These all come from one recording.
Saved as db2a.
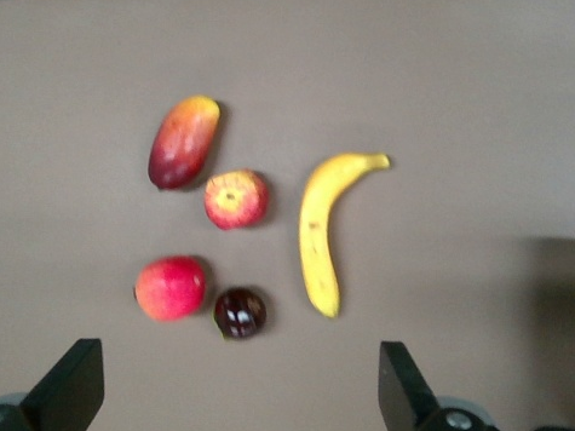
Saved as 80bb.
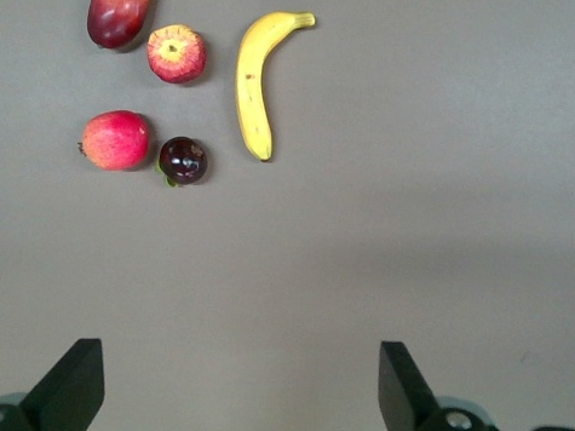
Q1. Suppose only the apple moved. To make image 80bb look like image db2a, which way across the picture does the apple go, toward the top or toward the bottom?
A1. toward the bottom

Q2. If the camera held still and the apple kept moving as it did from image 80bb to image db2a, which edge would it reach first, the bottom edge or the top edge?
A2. the bottom edge

